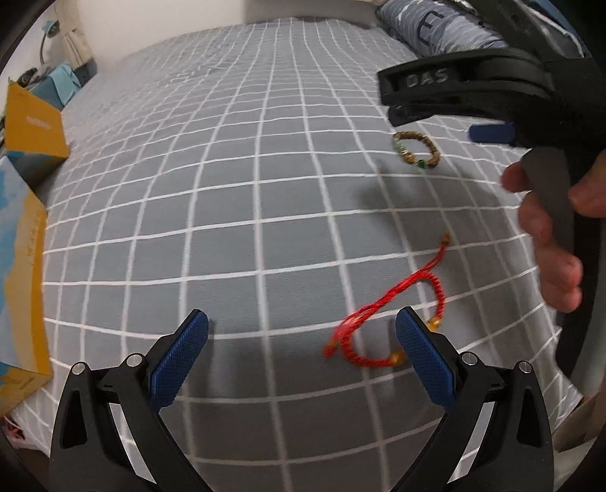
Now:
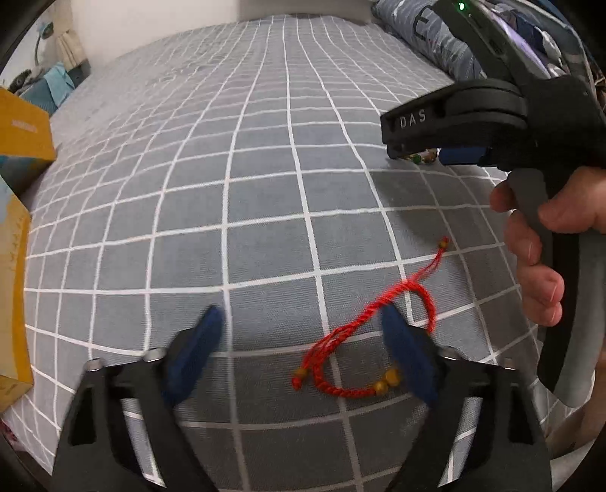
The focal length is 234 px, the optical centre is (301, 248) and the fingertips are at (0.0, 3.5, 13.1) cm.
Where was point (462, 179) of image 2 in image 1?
[463, 182]
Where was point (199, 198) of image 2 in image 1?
[230, 196]
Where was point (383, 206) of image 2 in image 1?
[394, 207]
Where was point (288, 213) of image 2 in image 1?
[313, 212]
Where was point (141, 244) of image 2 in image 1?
[175, 238]
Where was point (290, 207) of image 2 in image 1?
[314, 207]
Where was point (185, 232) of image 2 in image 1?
[220, 227]
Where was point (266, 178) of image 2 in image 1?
[292, 181]
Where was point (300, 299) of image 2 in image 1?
[327, 283]
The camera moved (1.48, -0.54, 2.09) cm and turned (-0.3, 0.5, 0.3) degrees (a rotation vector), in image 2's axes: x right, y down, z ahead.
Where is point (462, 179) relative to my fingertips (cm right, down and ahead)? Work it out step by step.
Same point in image 1: (463, 182)
Lens distortion: too large to triangulate
Depth ≈ 16.8 cm
Right of the camera ≈ 14.6 cm
Down from the camera ≈ -6.2 cm
From the fingertips = (right, down, depth) - fingertips = (14.6, -6.2, 16.8) - (0.0, 3.5, 13.1) = (14.6, -9.7, 3.7) cm
Would closing now pinch that exact spot? no
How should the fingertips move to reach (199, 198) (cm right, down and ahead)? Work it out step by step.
Same point in image 1: (230, 196)
Lens distortion: too large to triangulate
Depth ≈ 14.6 cm
Right of the camera ≈ -7.0 cm
Down from the camera ≈ -3.4 cm
From the fingertips = (right, down, depth) - fingertips = (-7.0, -3.4, 14.6) - (0.0, 3.5, 13.1) = (-7.0, -6.9, 1.5) cm
Would closing now pinch that exact spot? no
